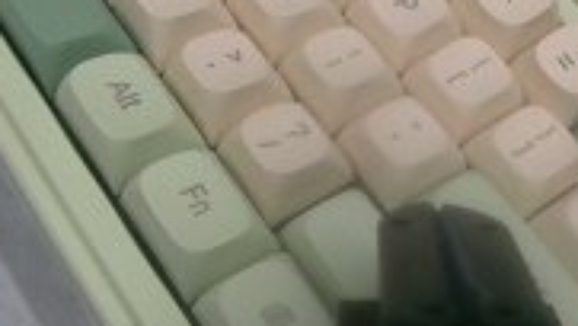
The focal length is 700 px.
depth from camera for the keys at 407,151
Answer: 0.119 m
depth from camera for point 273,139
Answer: 0.119 m
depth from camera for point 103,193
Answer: 0.121 m
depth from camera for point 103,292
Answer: 0.113 m
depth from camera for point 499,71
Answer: 0.129 m
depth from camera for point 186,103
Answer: 0.127 m
